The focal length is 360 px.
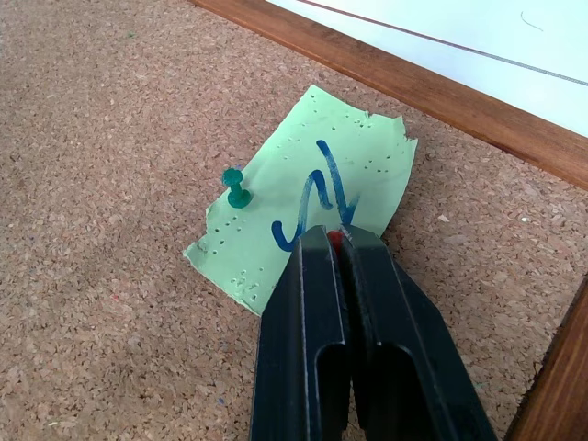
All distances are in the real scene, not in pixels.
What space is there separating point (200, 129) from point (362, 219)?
0.230 feet

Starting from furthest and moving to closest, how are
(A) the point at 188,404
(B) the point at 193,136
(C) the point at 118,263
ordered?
(B) the point at 193,136 → (C) the point at 118,263 → (A) the point at 188,404

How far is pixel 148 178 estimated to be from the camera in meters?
0.127

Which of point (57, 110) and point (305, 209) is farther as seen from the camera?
point (57, 110)

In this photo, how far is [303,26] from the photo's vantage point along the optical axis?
161mm

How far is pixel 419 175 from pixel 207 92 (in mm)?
89

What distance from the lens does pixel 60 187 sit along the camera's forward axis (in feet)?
0.419

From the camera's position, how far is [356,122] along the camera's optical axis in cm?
13.2

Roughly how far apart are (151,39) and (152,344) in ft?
0.451

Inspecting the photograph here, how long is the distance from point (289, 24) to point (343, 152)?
3.01 inches

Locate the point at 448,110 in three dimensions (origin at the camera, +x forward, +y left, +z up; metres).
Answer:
(0.130, -0.058, 0.040)

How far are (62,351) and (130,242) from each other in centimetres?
3.6

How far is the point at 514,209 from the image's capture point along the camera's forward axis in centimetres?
11.2

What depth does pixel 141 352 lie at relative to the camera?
0.098 meters

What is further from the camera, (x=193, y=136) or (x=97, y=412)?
(x=193, y=136)

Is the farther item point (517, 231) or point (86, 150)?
point (86, 150)

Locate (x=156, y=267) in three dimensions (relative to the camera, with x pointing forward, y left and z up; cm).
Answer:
(11.0, 4.0, -1.4)

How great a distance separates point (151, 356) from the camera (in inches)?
3.85

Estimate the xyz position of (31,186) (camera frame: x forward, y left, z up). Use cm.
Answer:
(12.9, 9.2, 1.2)

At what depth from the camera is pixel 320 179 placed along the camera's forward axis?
0.121m

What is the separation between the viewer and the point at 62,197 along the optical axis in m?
0.125

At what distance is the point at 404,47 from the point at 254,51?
2.61 inches

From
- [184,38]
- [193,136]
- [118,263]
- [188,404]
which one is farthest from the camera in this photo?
[184,38]
